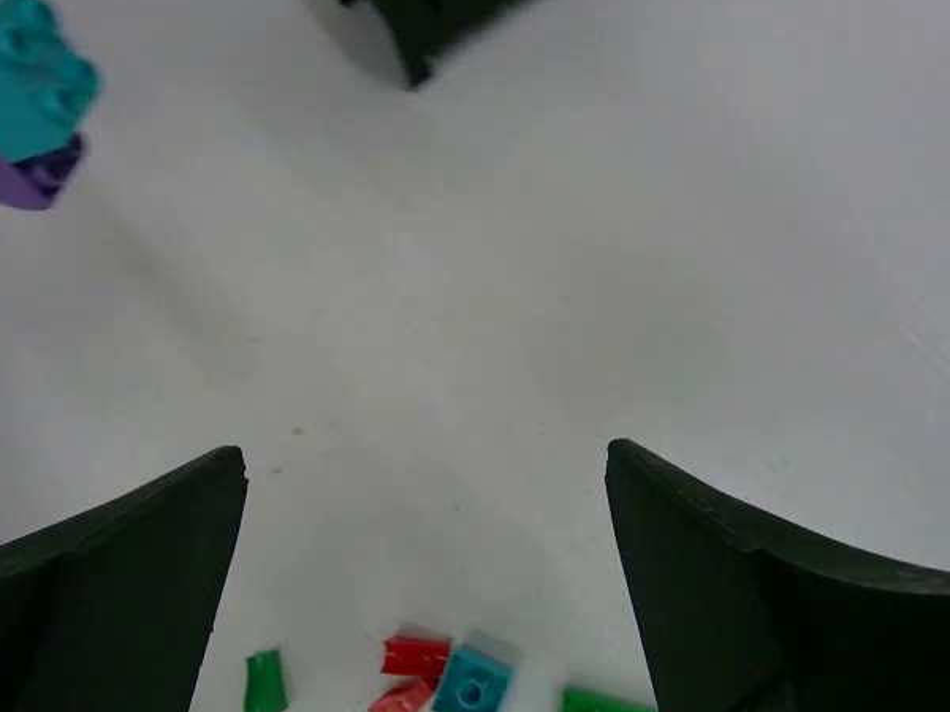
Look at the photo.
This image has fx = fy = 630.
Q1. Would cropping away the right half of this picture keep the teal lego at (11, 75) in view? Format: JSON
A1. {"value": "yes"}

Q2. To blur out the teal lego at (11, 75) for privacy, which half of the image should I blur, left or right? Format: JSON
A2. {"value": "left"}

